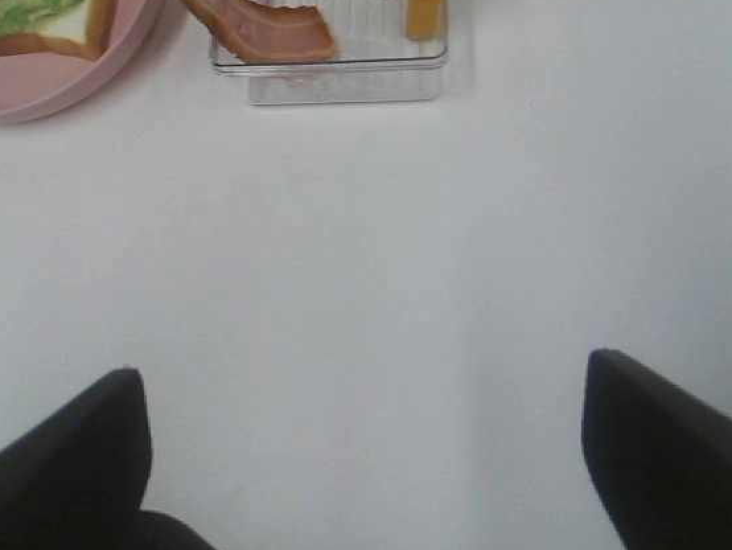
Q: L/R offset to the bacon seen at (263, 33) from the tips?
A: Best guess: 2 in to the left.
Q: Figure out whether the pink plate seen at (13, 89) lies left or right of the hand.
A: It's left for the pink plate seen at (13, 89).
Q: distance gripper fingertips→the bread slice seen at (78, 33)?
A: Roughly 15 in.
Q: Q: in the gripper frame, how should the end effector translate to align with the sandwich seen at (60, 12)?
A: 7 in to the left and 2 in up, roughly.
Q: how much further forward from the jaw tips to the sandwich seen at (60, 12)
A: Something like 14 in.
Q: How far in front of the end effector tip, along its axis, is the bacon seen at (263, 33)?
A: 12 in ahead.
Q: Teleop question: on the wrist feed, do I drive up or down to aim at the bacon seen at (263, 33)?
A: Up from the camera's view.
